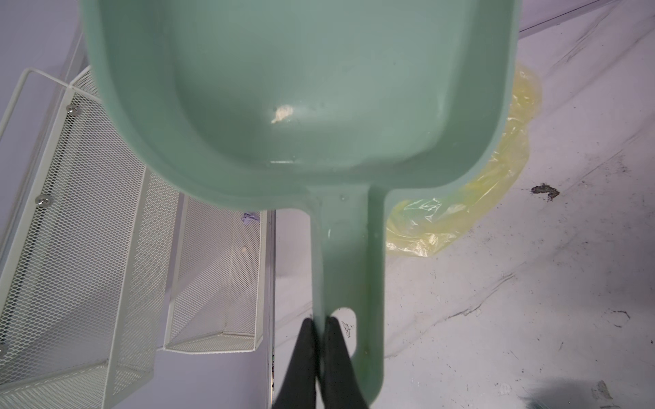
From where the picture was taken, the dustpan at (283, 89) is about 9cm away.
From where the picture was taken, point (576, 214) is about 33cm away.
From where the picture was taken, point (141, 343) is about 22cm away.
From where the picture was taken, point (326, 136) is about 10cm away.
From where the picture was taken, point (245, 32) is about 8cm away.
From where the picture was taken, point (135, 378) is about 21cm away.
